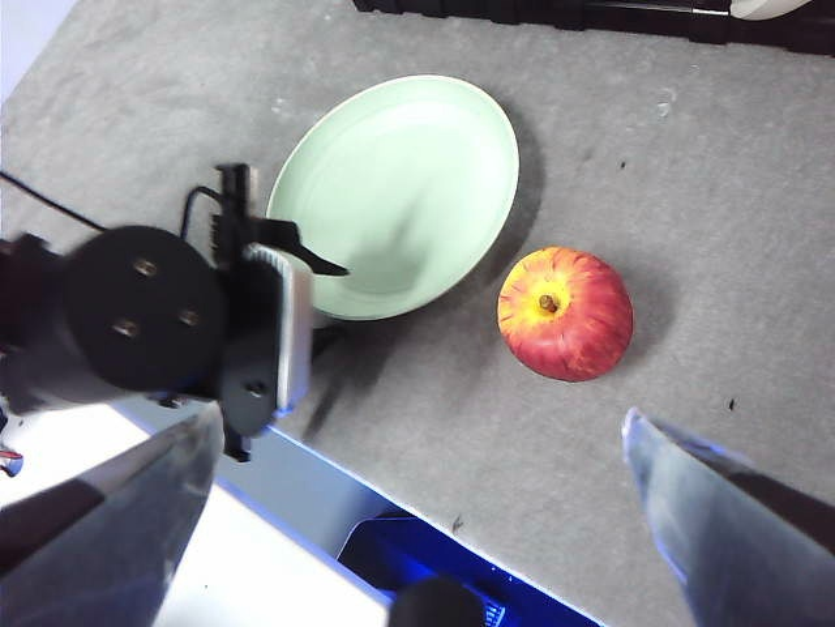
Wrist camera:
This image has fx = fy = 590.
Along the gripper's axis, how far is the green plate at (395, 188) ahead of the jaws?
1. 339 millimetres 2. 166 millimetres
1.
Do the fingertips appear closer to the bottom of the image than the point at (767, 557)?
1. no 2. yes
1.
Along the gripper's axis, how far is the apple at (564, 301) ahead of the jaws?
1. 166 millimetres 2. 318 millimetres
1.
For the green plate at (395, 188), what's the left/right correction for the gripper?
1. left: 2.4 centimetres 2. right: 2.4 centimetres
1.
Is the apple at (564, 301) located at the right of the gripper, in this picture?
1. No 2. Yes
2.
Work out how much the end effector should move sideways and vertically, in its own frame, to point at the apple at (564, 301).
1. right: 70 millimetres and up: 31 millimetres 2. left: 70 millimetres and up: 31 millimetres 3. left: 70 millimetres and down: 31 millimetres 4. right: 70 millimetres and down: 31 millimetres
4.
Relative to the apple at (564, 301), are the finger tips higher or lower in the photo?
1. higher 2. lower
2.
